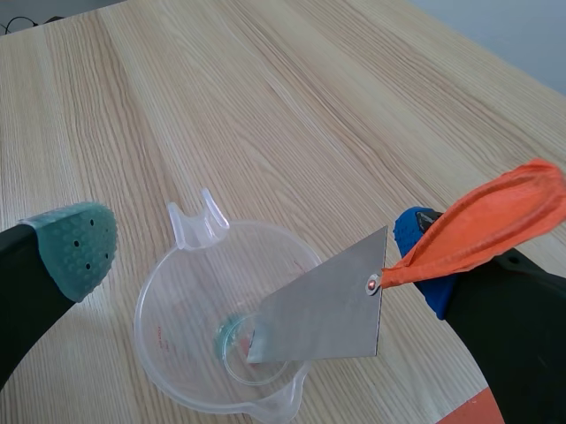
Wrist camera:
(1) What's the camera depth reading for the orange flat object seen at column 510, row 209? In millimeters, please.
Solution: 79
